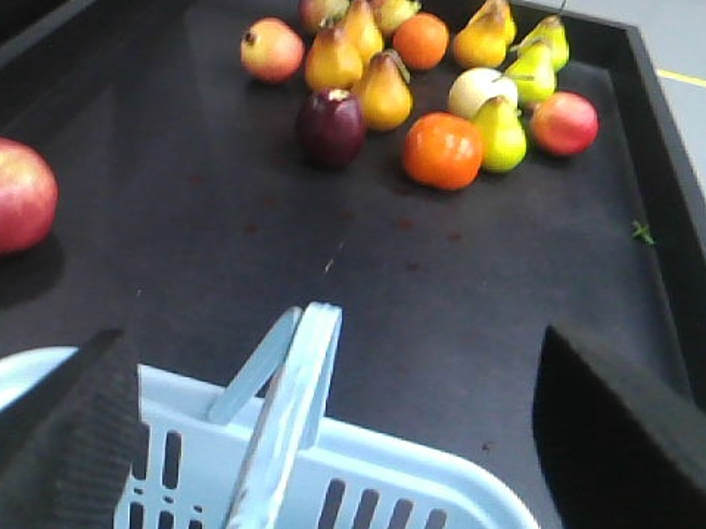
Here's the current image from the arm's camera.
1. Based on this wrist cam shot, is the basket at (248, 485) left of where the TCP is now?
yes
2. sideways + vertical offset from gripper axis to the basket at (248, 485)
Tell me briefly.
Shift 25 mm to the left and 78 mm down.
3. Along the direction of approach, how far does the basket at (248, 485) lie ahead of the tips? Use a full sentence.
In the pointing direction, the distance still to close between the jaws and the basket at (248, 485) is 59 mm.
